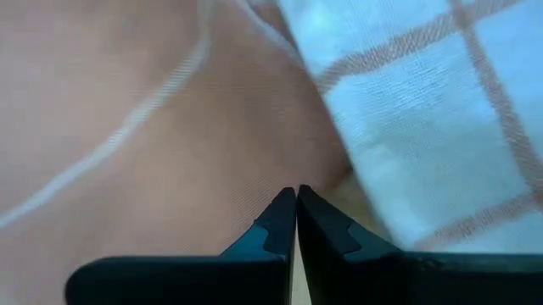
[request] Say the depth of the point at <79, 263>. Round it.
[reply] 7 inches
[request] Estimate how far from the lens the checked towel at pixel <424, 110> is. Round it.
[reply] 4 inches
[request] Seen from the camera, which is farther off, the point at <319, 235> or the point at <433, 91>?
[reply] the point at <433, 91>
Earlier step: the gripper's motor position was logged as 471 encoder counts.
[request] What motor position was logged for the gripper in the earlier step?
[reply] The logged motor position was 471 encoder counts.
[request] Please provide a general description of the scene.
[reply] The view shows two areas of fabric close to the camera, one brownish-pink with a pale stripe and the other pale blue-white with brownish lines. The dark jaws of a gripper are visible at the bottom edge. The image is somewhat blurry.
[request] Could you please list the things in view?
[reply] Brownish-pink striped fabric, pale fabric with brownish lines, dark gripper jaws
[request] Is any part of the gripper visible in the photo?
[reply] Yes, the gripper's dark jaws are visible.
